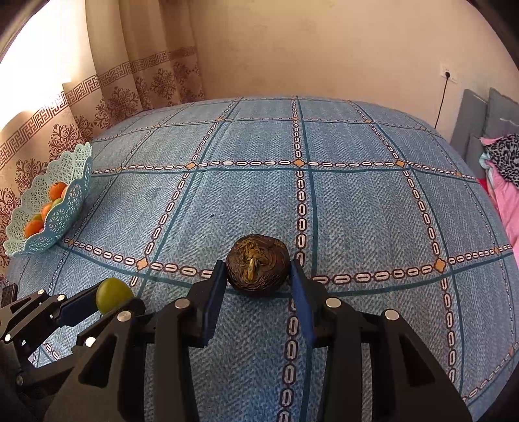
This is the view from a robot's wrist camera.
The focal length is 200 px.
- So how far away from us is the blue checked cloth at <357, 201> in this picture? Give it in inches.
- 6.7 in
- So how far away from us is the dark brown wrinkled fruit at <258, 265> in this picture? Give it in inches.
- 4.2 in
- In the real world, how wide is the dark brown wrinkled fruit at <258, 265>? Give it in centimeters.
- 3.9 cm
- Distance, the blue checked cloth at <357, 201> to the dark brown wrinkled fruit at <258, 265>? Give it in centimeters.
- 11.9 cm
